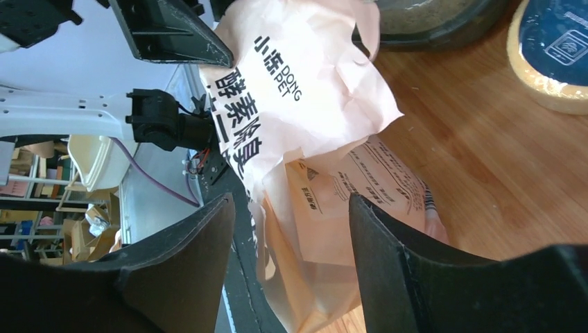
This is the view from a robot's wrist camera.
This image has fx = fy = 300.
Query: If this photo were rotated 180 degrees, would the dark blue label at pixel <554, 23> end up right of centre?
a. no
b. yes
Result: a. no
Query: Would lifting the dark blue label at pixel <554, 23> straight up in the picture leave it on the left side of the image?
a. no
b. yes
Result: a. no
